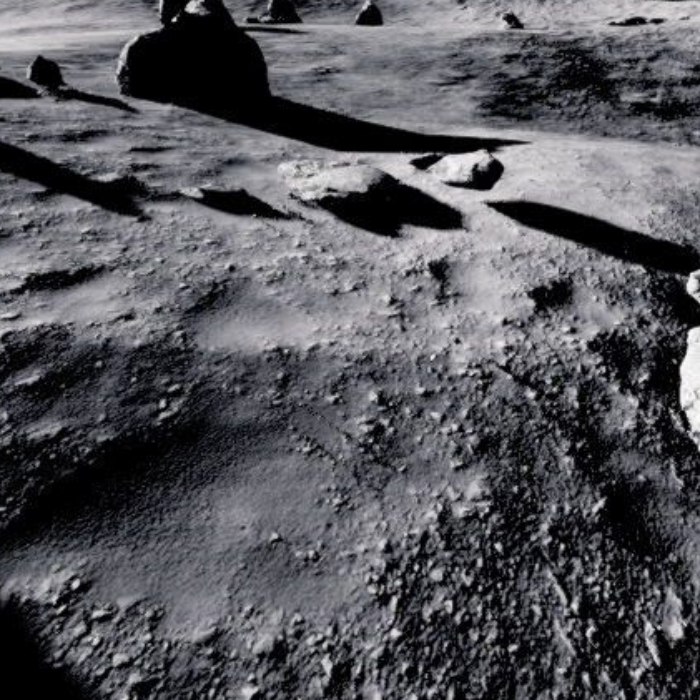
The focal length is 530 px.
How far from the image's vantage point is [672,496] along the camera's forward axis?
10.6 ft

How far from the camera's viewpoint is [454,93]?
16137 mm

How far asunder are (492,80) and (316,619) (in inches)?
790

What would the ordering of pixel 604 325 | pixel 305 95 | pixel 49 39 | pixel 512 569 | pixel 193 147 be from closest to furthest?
pixel 512 569 → pixel 604 325 → pixel 193 147 → pixel 305 95 → pixel 49 39

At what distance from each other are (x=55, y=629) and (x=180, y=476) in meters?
0.85

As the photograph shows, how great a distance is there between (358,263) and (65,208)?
9.76 feet

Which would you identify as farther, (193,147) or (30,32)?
(30,32)

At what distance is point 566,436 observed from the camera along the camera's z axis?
11.5 ft

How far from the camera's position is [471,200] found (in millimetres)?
7022

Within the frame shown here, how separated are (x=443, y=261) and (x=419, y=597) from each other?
3526mm

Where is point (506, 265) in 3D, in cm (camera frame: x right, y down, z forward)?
(156, -86, 536)

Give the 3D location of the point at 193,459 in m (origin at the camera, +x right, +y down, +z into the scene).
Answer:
(-0.87, 0.60, 2.94)

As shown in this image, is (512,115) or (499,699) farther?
(512,115)

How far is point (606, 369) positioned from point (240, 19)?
2301 inches

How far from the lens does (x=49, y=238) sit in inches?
178

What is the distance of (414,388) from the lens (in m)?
3.68

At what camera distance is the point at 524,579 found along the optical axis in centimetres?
277

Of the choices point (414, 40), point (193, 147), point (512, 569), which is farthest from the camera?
point (414, 40)

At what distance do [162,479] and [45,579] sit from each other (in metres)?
0.66

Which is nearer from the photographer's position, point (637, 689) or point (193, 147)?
point (637, 689)

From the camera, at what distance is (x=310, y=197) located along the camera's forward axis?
6.22m

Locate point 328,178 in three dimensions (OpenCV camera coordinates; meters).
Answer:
(-0.28, -2.21, 6.71)

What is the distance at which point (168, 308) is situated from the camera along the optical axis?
389 centimetres
